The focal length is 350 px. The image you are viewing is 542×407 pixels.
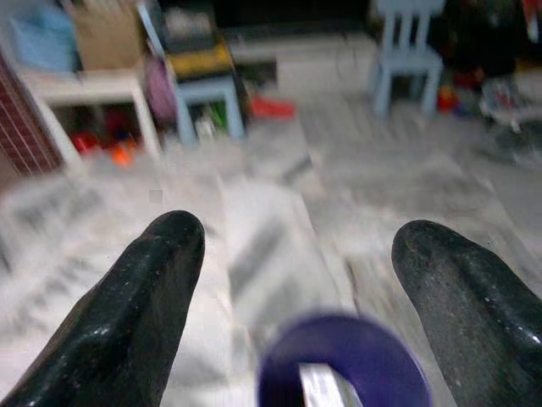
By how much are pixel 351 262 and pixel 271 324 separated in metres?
0.341

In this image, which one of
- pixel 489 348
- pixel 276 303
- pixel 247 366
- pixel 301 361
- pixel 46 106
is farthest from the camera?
pixel 46 106

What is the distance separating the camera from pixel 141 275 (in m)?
0.066

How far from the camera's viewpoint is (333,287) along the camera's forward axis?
1.063 metres

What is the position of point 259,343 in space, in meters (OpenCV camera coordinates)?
(-0.039, 0.382, 0.938)

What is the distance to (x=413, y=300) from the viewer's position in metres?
0.092

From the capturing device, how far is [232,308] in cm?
101.3

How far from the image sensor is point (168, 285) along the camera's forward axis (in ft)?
0.242

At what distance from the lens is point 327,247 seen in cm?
118.3

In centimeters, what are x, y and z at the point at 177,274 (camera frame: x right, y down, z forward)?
(-2.2, 1.6, 7.9)

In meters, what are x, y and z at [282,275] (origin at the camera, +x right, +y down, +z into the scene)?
(0.028, 0.228, 1.097)

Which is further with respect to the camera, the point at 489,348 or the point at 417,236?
the point at 417,236

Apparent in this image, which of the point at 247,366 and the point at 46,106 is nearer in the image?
the point at 247,366

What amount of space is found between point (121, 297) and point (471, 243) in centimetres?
7.4

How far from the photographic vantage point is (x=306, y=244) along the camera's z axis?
1192mm

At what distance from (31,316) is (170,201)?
581mm

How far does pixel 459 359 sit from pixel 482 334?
1.1 cm

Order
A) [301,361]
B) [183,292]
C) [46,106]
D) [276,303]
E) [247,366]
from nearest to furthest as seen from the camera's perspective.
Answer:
[183,292], [301,361], [247,366], [276,303], [46,106]

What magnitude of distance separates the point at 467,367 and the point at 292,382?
30.14 inches

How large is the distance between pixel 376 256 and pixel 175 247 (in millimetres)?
1147

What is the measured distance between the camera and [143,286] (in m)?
0.064

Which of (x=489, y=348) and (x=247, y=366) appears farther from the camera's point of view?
(x=247, y=366)

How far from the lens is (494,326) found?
0.061 meters
